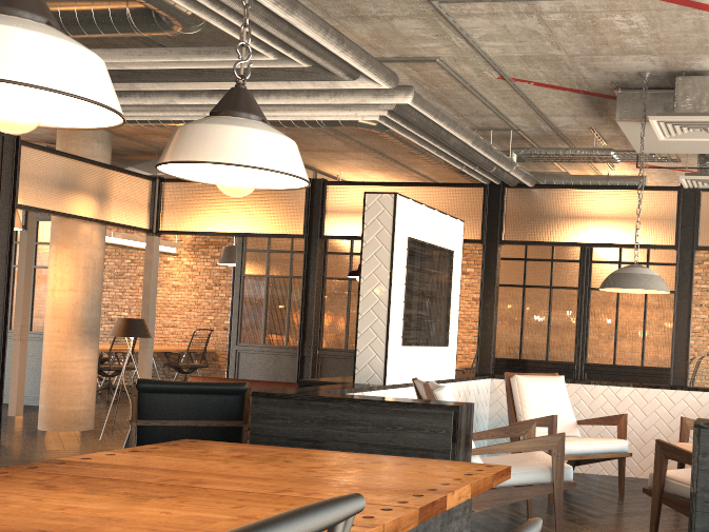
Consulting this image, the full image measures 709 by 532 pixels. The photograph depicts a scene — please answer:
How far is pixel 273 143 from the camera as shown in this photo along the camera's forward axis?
7.42 ft

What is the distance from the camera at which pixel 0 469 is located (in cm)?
252

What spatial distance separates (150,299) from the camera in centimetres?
1052

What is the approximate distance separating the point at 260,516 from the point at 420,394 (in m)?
3.59

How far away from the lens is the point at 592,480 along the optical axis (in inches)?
279

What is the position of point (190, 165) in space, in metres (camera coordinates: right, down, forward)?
(-0.40, -0.25, 2.48)

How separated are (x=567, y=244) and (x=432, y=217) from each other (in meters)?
2.41

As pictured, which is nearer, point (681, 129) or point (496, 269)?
point (681, 129)

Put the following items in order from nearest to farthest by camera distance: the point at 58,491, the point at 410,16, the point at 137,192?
the point at 58,491 → the point at 410,16 → the point at 137,192

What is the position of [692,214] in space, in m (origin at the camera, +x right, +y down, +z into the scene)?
(3.18, -0.52, 7.97)

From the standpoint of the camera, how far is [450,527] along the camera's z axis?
2.34m

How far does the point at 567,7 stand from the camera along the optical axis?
5017 mm

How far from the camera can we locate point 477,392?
7645 mm

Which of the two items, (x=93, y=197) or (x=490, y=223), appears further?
(x=93, y=197)

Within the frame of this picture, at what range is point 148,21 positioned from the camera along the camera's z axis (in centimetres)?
529

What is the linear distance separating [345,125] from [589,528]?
11.9ft

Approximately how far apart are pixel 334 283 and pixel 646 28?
6.19 meters

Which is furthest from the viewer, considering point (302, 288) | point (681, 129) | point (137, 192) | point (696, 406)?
point (137, 192)

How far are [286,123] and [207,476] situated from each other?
5.17 m

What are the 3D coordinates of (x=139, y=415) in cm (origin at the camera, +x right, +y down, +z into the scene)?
(-136, 100, 630)

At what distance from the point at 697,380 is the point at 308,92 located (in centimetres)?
844

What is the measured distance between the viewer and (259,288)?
11.2 m

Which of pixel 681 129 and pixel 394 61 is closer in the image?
pixel 681 129
